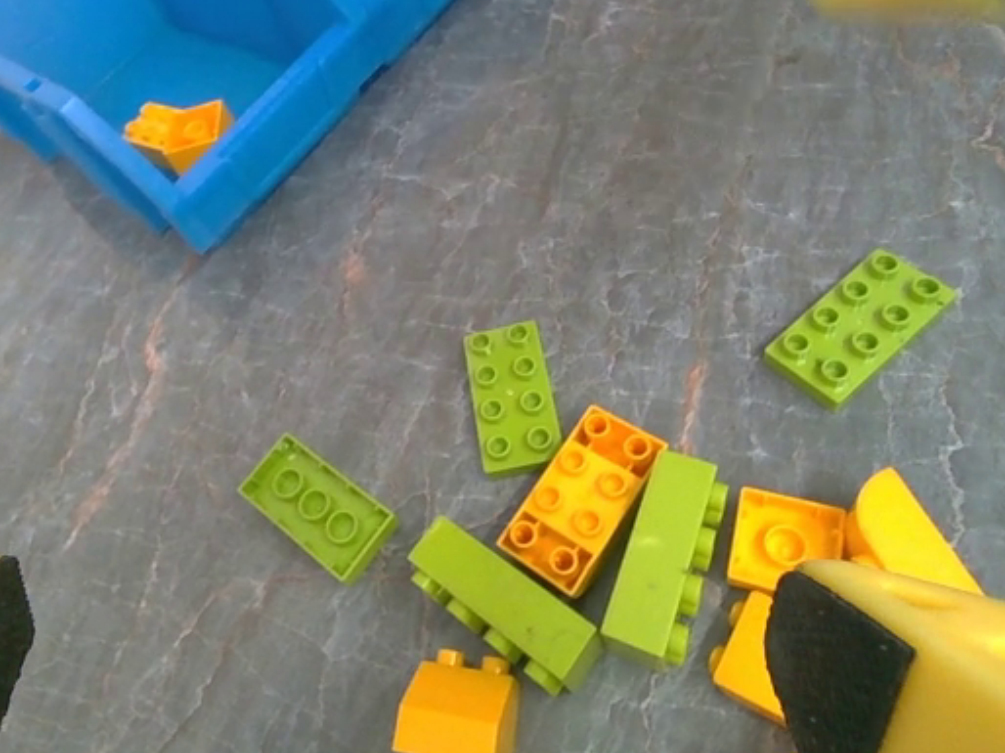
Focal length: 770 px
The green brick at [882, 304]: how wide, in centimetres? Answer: Best guess: 3.1 cm.
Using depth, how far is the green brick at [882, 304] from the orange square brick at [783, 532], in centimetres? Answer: The distance is about 9.8 cm.
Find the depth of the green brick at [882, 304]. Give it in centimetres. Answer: The camera is 28.4 cm from the green brick at [882, 304].
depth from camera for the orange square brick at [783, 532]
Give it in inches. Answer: Close to 9.9 in.
